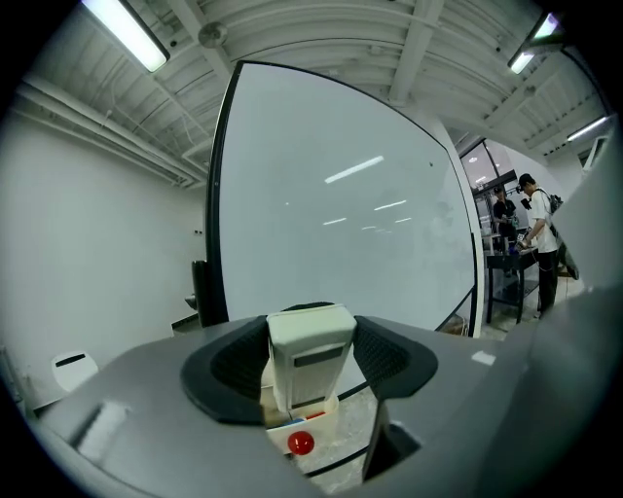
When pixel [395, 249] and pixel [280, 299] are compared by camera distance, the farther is pixel [395, 249].
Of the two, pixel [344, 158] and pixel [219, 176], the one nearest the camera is pixel [219, 176].
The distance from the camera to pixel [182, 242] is 78 in.
